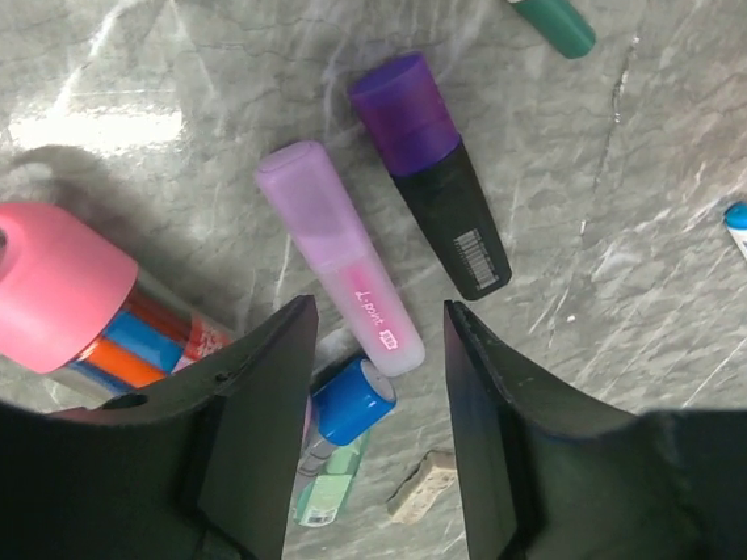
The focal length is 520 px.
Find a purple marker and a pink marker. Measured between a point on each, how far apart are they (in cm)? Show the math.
Purple marker: at (399, 106), depth ≈ 15.5 cm
Pink marker: at (298, 179), depth ≈ 15.8 cm
Gap in the image plane ≈ 3.8 cm
Depth gap = 15.8 - 15.5 = 0.3 cm
Total distance = sqrt(gap in the image plane^2 + depth gap^2) = sqrt(3.8^2 + 0.3^2) = 3.8 cm
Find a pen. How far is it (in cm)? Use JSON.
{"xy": [741, 219], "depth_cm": 24.0}
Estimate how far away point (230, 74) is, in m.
0.15
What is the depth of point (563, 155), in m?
0.20
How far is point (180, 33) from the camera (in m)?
0.14
